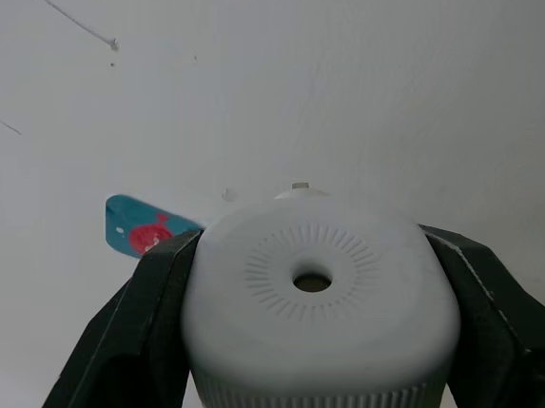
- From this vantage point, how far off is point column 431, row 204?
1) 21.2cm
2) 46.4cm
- 1
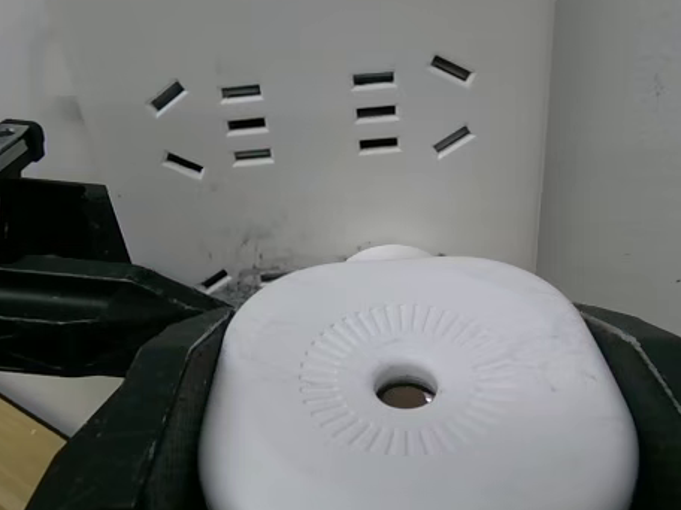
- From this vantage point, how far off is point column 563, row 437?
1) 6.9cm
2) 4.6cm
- 1
